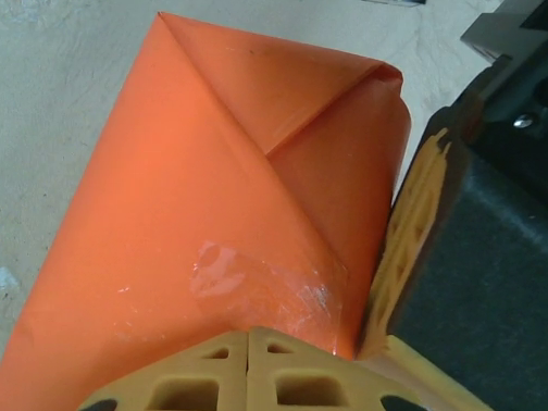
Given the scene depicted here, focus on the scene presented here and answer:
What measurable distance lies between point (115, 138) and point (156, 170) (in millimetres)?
15

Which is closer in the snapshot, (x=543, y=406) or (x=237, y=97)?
(x=543, y=406)

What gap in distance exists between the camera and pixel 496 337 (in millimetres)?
77

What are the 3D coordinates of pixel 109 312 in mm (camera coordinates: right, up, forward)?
(-36, -23, 91)

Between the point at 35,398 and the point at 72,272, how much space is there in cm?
2.7

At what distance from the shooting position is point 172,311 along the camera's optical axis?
93 millimetres

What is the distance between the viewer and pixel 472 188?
0.068 meters

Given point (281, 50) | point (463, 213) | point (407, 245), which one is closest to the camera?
point (463, 213)

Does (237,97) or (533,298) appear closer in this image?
(533,298)

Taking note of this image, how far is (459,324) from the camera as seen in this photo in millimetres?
77

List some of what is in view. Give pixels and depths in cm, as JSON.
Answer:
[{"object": "orange paper", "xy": [194, 174], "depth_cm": 10.1}]

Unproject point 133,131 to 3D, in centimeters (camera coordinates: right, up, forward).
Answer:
(-3.5, 1.8, 10.3)

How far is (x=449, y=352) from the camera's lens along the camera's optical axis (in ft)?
0.265

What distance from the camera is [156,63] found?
0.107 meters

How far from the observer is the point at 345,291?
0.104 m

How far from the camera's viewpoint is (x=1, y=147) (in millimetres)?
248

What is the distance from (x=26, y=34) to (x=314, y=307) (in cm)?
28.5

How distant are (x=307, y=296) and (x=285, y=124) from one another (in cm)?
4.3
